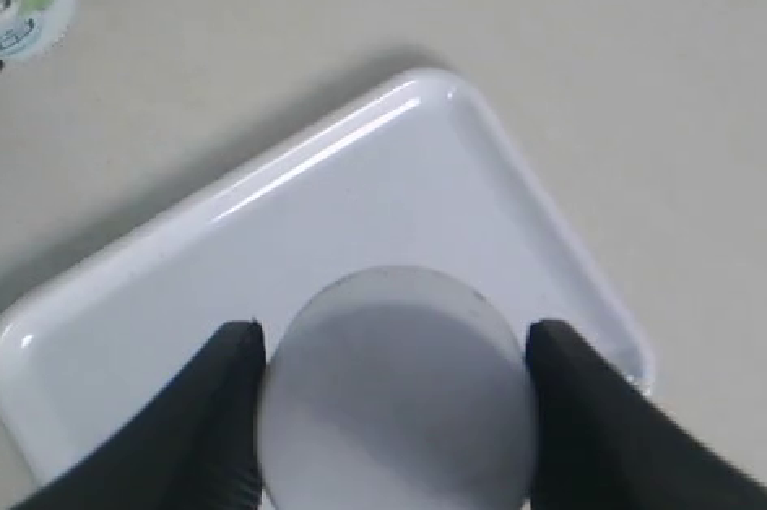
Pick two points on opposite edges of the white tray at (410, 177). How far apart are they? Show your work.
Physical size ≈ 25.8 cm
Edge pixels: (11, 309), (567, 225)
Size in pixels = √((567 - 11)² + (309 - 225)²) = 562 px
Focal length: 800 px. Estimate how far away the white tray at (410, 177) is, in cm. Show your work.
Distance from the camera = focal length × physical size / size in pixels = 800 × 25.8 / 562 = 36.7 cm
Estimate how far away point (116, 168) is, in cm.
38.5
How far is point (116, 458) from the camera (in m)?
0.087
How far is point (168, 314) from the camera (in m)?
0.374
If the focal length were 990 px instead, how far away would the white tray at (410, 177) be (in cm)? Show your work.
Distance from the camera = focal length × physical size / size in pixels = 990 × 25.8 / 562 = 45.4 cm
